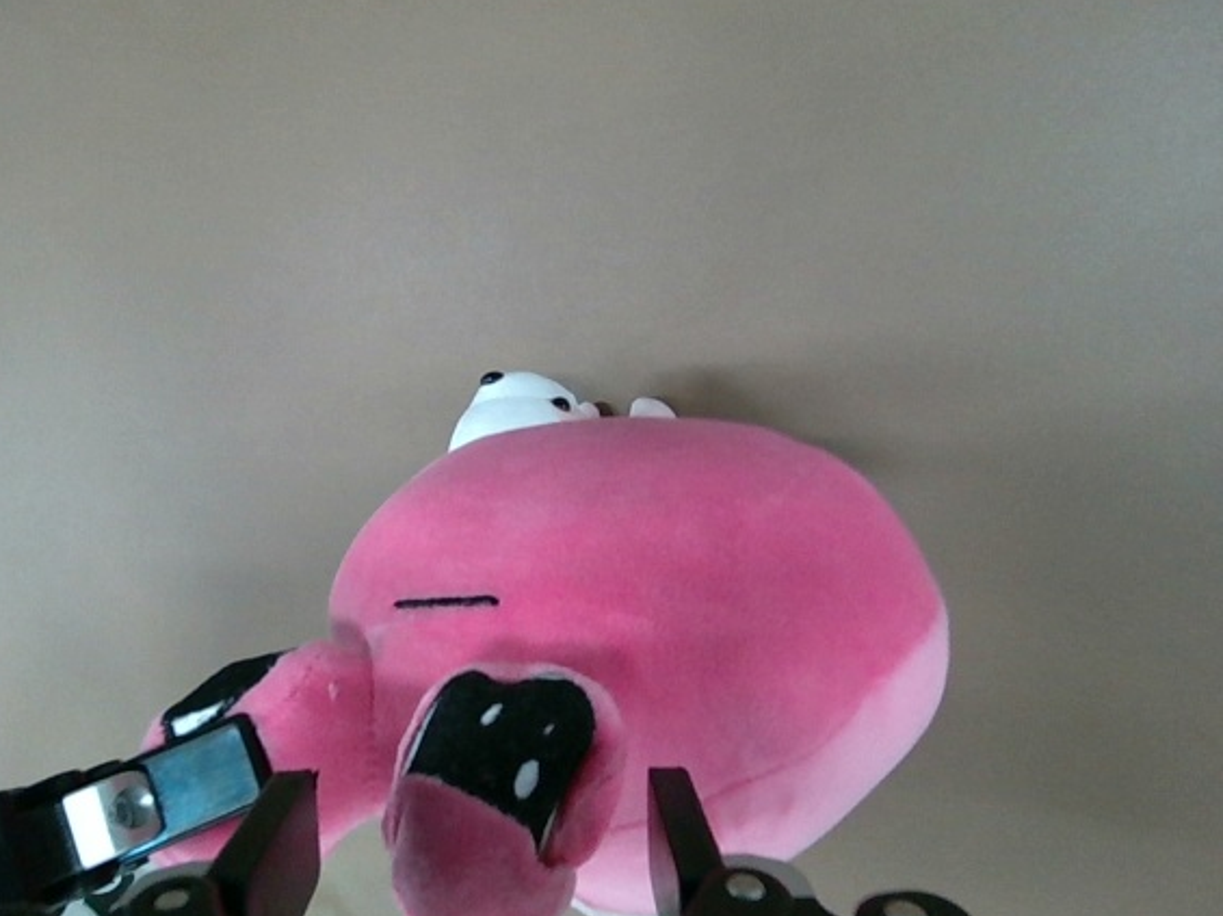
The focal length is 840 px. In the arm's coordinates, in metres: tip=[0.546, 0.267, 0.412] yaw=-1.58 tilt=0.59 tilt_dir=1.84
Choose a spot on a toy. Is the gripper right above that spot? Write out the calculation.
Toy: pixel (661, 561)
Spot straight below the gripper: (480, 802)
Offset right in the picture ≈ 0.004 m
Offset up in the picture ≈ 0.026 m
Picture right, in the arm's axes = (cos(yaw), sin(yaw)) = (cos(-1.58), sin(-1.58)) = (-0.009, -1.000)
Picture up, in the arm's axes = (-sin(yaw), cos(yaw)) = (1.000, -0.009)
Move = offset right × picture right + offset up × picture up = 0.004 × (-0.009, -1.000) + 0.026 × (1.000, -0.009) = (0.026, -0.004) m
Goal = tip + move = (0.546, 0.267) + (0.026, -0.004) = (0.572, 0.263) m
Distance to move = √(0.026² + (-0.004)²) = 0.026 m
Lined up (within 0.02 m)? 0.026 ≥ 0.02, so no
